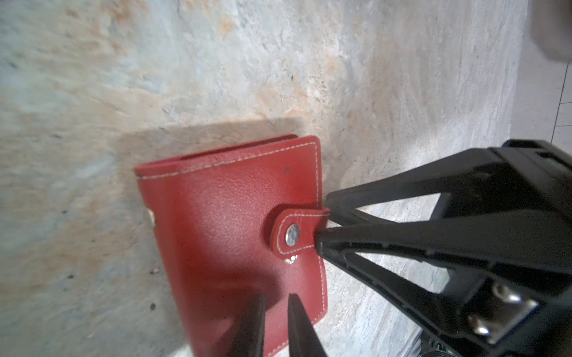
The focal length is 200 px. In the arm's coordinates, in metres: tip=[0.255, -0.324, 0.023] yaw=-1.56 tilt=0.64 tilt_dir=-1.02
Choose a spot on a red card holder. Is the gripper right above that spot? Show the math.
Red card holder: pixel (225, 200)
Where the gripper would land: (264, 294)
Error right in the picture ~ -0.019 m
Error up in the picture ~ 0.047 m
Picture right, in the arm's axes = (cos(yaw), sin(yaw)) = (cos(-1.56), sin(-1.56)) = (0.011, -1.000)
Picture up, in the arm's axes = (-sin(yaw), cos(yaw)) = (1.000, 0.011)
Move = error right * picture right + error up * picture up = -0.019 * (0.011, -1.000) + 0.047 * (1.000, 0.011) = (0.047, 0.020) m
New position = tip + move = (0.255, -0.324) + (0.047, 0.020) = (0.302, -0.304) m
Length of the move = sqrt(0.047**2 + 0.020**2) = 0.051 m
Lined up (within 0.02 m)? 0.051 >= 0.02, so no
